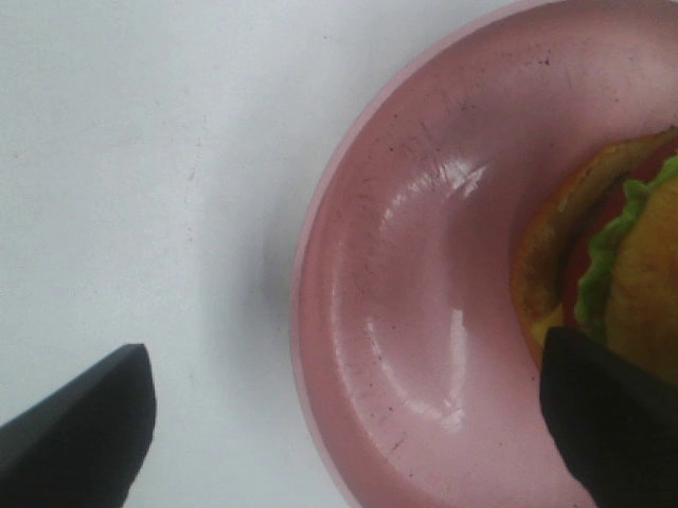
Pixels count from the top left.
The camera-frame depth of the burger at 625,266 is 13.0 centimetres.
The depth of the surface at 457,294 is 19.4 centimetres.
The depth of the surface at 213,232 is 19.1 centimetres.
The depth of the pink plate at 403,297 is 19.2 centimetres.
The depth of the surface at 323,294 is 18.7 centimetres.
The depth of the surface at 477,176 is 19.0 centimetres.
